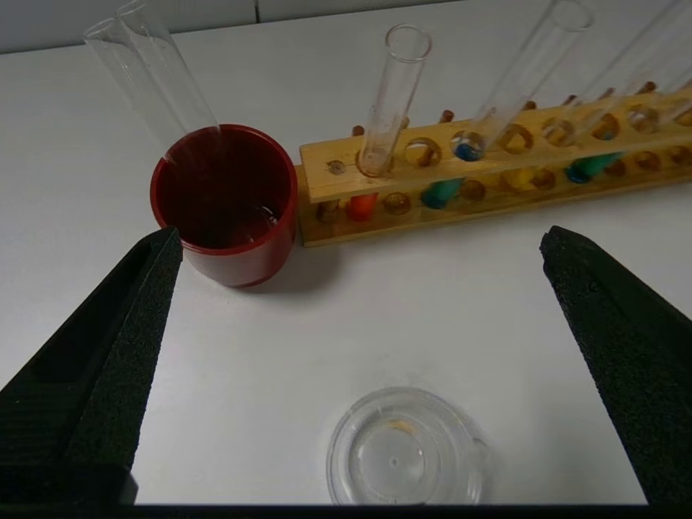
Prompt: From this vantage point, how far off is the spot at pixel (512, 160)?
Response: It's 11.1 inches away.

Prompt: Between the spot at pixel (354, 110) and the spot at pixel (502, 438), which is nearer the lens?
Response: The spot at pixel (502, 438), it seems.

Prompt: From the camera, how far is the spot at pixel (565, 34)?
Response: Looks like 7.6 inches.

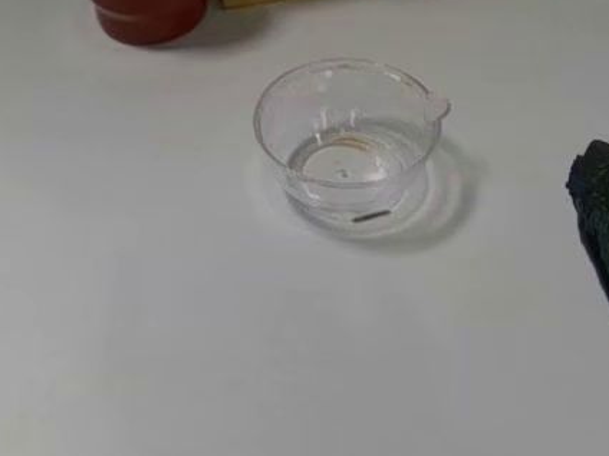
Prompt: From this vantage point, how far off is the spot at pixel (160, 22)?
Response: It's 20.7 inches away.

Prompt: Between the spot at pixel (519, 168) and the spot at pixel (526, 397), which is nearer the lens?
Response: The spot at pixel (526, 397), it seems.

Prompt: From the camera, how far is the spot at pixel (555, 320)?
Response: Looks like 16.7 inches.

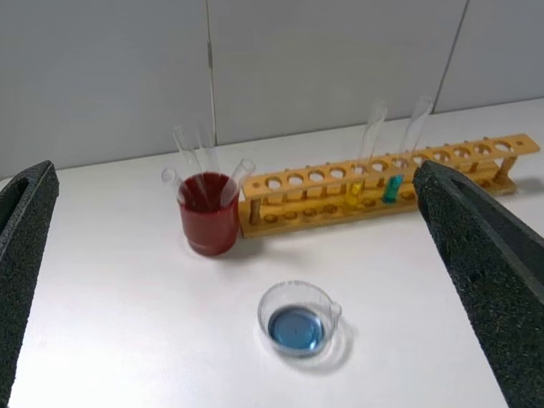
Prompt: From this vantage point, how far off is the spot at pixel (451, 9)?
Response: It's 28.5 inches away.

Prompt: Between the spot at pixel (336, 242) and the spot at pixel (125, 324), which is nearer the lens?
Response: The spot at pixel (125, 324), it seems.

Prompt: From the camera, how far is the spot at pixel (444, 78)?
Response: Looks like 32.2 inches.

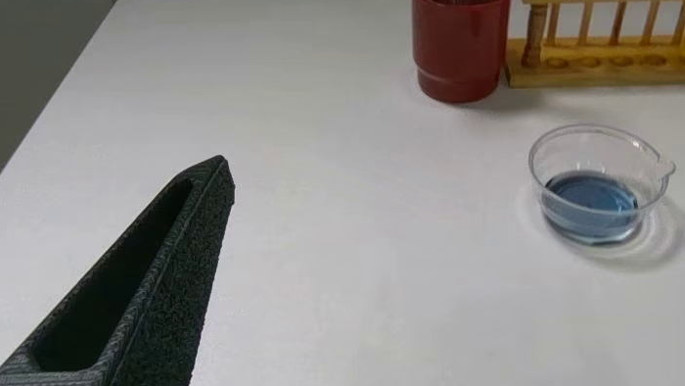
Prompt: From this vantage point, how far off is the spot at pixel (183, 55)?
Response: It's 23.1 inches away.

Prompt: Between the spot at pixel (499, 116) and the spot at pixel (435, 340), which is nearer the lens?
Response: The spot at pixel (435, 340), it seems.

Prompt: From the camera, how far is the spot at pixel (634, 134)?
Response: Looks like 18.0 inches.

